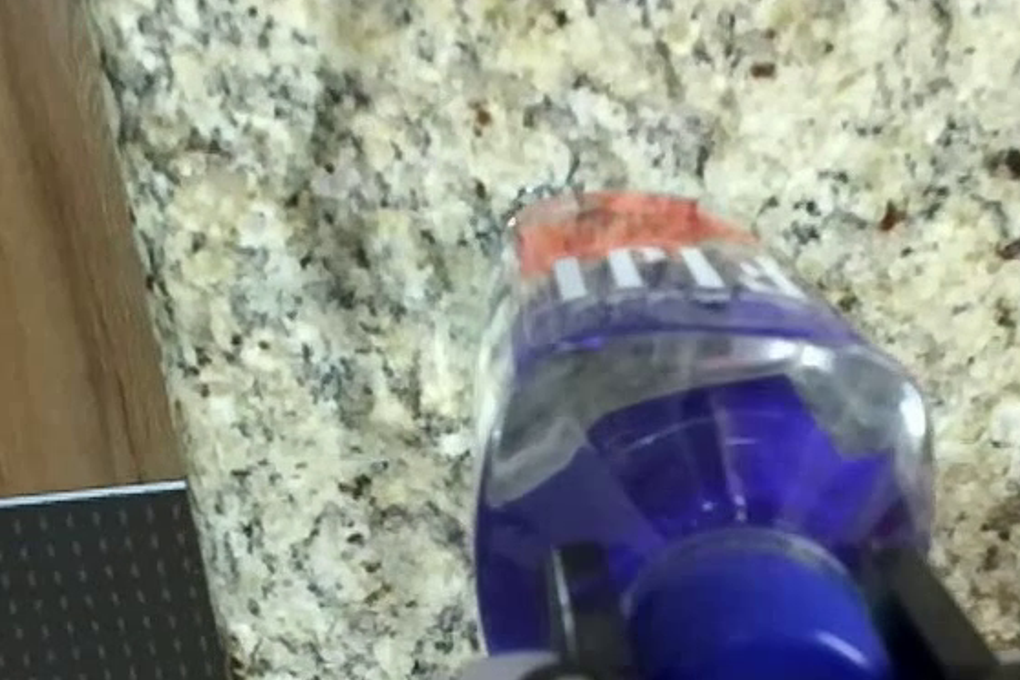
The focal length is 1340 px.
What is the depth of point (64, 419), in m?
1.219
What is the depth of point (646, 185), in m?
0.297
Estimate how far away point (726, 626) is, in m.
0.136
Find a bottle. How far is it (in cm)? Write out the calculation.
Pixel: (699, 425)
Edges: (480, 490), (875, 544)
Size in pixels = √((875 − 480)² + (544 − 490)²) = 399 px
Physical size ≈ 5.1 cm
Depth = focal length × physical size / size in pixels = 1340 × 5.1 / 399 = 17.1 cm
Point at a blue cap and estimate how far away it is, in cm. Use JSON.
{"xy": [755, 644], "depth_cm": 13.4}
